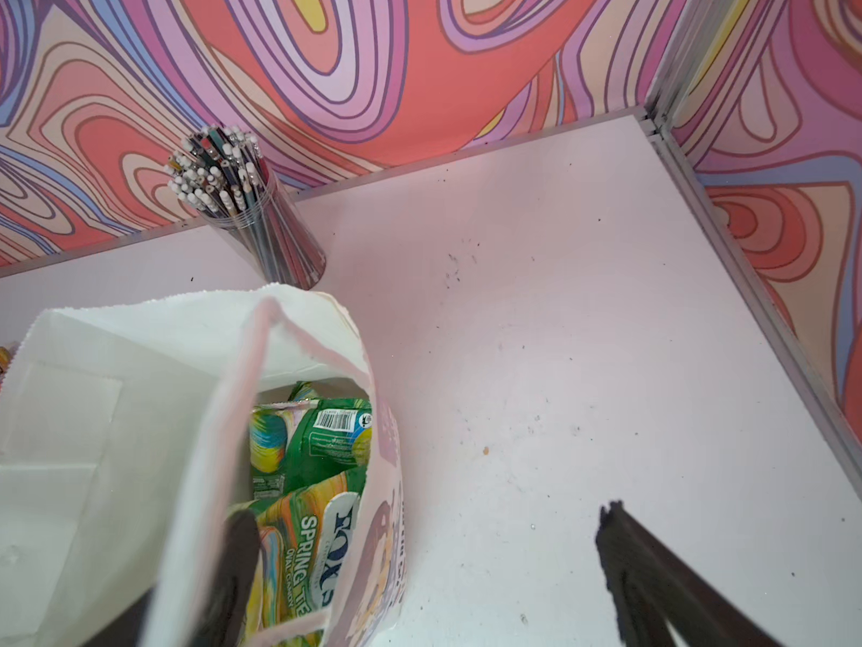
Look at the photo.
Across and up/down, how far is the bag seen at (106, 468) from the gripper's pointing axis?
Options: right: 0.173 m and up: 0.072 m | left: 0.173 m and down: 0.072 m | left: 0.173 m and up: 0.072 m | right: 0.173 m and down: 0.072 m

left: 0.173 m and down: 0.072 m

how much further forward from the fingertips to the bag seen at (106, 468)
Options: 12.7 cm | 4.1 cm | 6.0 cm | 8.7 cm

8.7 cm

